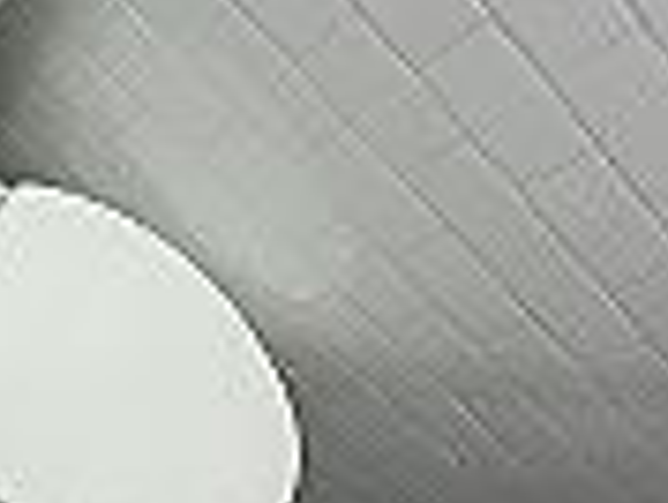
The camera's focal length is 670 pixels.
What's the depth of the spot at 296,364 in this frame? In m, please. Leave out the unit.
0.902
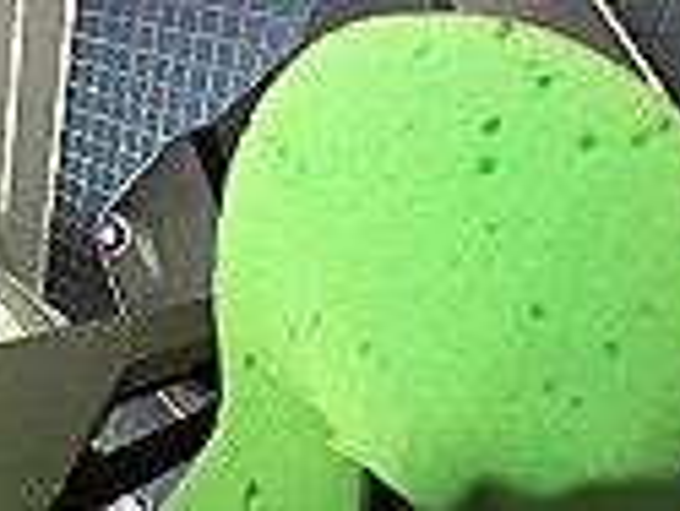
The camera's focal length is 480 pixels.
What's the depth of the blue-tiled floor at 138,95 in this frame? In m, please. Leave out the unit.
0.977
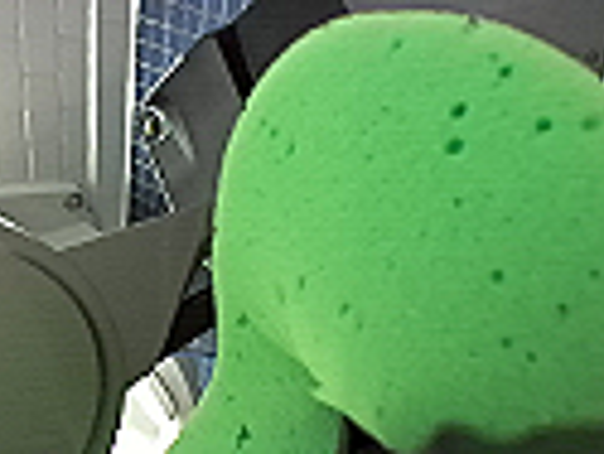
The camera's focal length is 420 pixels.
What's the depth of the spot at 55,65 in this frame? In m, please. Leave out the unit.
1.081
